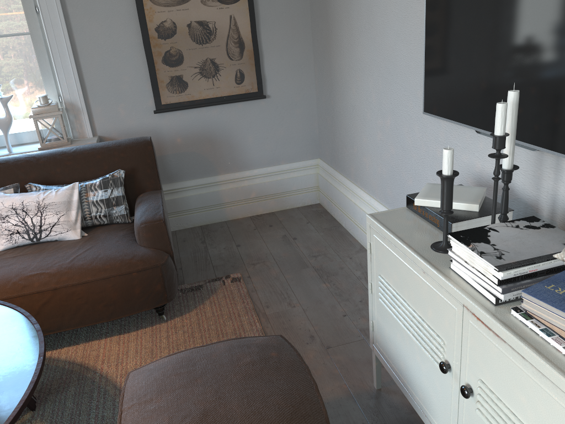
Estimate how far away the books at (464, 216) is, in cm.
161.9
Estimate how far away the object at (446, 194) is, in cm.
137.9
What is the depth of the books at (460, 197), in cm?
162.8
